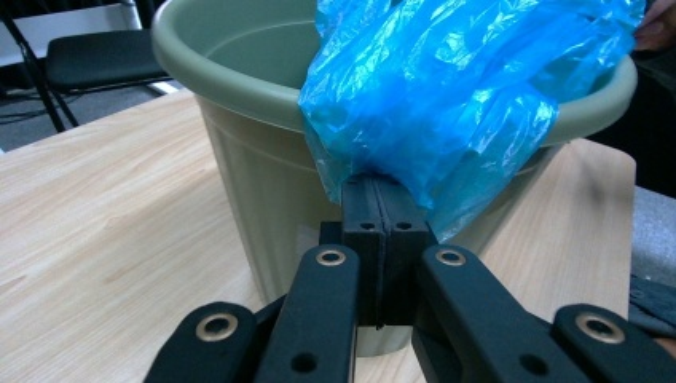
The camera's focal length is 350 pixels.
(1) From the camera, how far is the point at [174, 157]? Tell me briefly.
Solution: In camera coordinates, the point at [174, 157] has a depth of 15.7in.
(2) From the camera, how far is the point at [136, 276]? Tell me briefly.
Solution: In camera coordinates, the point at [136, 276] has a depth of 10.9in.
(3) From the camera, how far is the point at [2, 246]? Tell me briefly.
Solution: In camera coordinates, the point at [2, 246] has a depth of 11.4in.
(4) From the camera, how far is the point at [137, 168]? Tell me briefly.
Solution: In camera coordinates, the point at [137, 168] has a depth of 15.0in.
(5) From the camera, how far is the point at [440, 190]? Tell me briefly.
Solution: In camera coordinates, the point at [440, 190] has a depth of 3.8in.
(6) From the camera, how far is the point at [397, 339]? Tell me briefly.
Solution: In camera coordinates, the point at [397, 339] has a depth of 9.1in.
